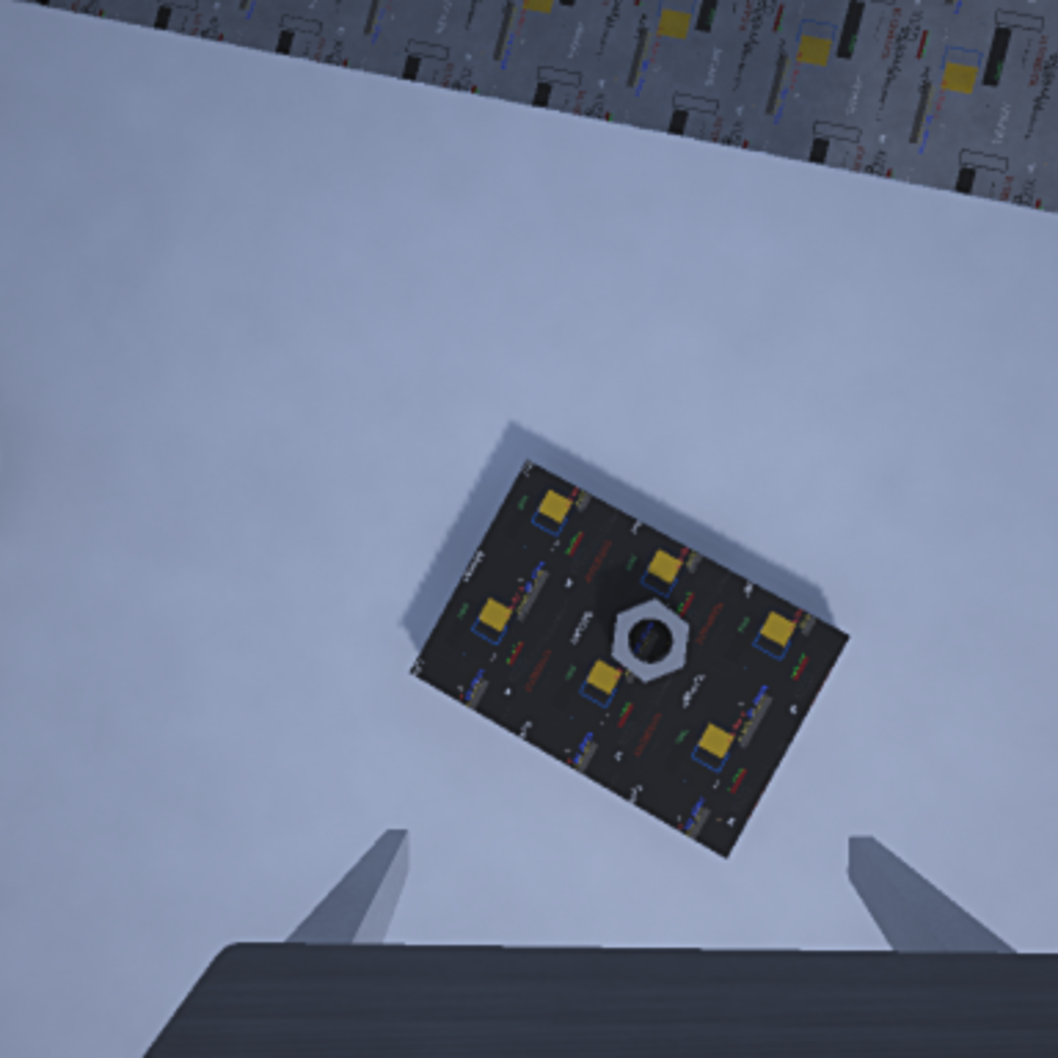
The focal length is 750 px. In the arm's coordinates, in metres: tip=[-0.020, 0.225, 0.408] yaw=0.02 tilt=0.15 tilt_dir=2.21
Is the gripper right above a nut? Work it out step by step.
Nut: at (659, 662)
Going straight down, the gripper lands at: (633, 642)
Offset right in the image ≈ 0.014 m
Offset up in the image ≈ -0.008 m
Image right, in the arm's axes = (cos(yaw), sin(yaw)) = (cos(0.02), sin(0.02)) = (1.000, 0.020)
Image up, in the arm's axes = (-sin(yaw), cos(yaw)) = (-0.020, 1.000)
Move = offset right * image right + offset up * image up = 0.014 * (1.000, 0.020) + (-0.008) * (-0.020, 1.000) = (0.014, -0.008) m
Goal = tip + move = (-0.020, 0.225) + (0.014, -0.008) = (-0.006, 0.217) m
Length of the move = sqrt(0.014^2 + (-0.008)^2) = 0.016 m
Lined up (within 0.02 m)? 0.016 < 0.02, so yes
